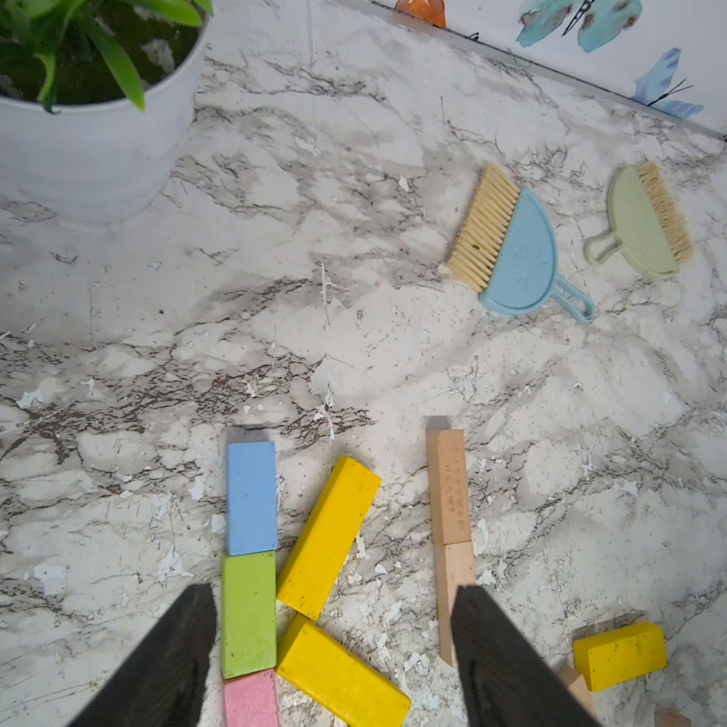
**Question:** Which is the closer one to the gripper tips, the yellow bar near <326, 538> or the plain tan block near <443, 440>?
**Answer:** yellow bar

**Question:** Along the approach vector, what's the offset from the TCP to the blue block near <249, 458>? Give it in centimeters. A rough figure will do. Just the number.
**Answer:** 13

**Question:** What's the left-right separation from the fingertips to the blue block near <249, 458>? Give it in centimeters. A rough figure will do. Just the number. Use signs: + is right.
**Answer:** -5

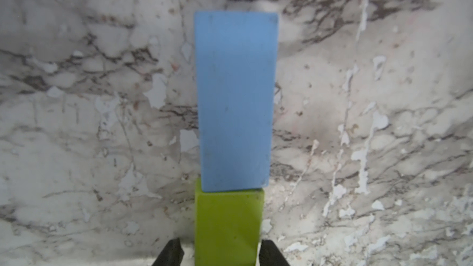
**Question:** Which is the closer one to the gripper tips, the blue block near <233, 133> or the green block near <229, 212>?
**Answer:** green block

